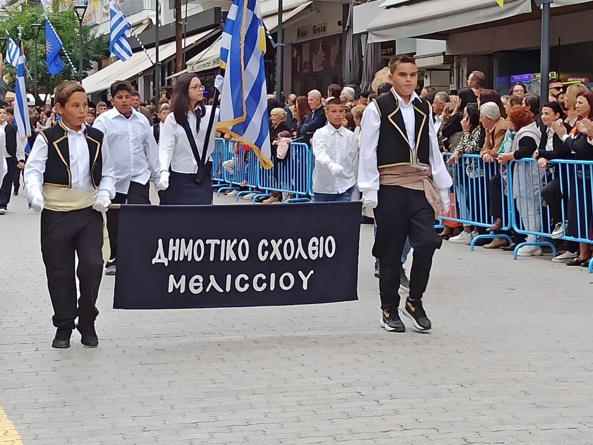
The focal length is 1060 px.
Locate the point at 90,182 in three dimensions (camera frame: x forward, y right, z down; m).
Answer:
(7.11, -1.38, -0.27)

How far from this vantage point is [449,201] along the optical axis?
25.8 feet

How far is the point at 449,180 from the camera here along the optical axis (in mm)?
7705

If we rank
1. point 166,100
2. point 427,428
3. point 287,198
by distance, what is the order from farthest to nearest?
point 166,100 → point 287,198 → point 427,428

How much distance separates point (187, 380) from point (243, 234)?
1442 millimetres

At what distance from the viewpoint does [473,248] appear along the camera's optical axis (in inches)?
498

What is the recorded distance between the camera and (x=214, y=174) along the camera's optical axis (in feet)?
73.3

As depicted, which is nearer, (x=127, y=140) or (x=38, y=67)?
(x=127, y=140)

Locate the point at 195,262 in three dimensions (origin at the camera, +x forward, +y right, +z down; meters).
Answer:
(7.30, -0.69, 0.27)

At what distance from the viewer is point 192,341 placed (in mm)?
7399

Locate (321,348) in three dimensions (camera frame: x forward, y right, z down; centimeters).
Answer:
(718, 17, 85)

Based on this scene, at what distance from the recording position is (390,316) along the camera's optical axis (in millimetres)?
7711

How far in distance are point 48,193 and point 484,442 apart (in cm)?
348

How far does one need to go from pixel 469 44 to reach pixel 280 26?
391 centimetres

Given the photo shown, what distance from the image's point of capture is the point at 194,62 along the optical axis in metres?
31.1

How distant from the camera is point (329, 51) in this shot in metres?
29.5

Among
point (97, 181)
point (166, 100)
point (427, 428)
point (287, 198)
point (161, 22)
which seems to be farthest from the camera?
point (161, 22)

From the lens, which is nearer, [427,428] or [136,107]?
[427,428]

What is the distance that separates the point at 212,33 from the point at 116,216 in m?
26.1

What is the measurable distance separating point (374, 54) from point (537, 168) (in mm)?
9742

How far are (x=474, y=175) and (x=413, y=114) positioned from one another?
17.5 feet

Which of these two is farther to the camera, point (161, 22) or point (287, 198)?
point (161, 22)

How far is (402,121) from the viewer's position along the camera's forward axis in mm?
7554
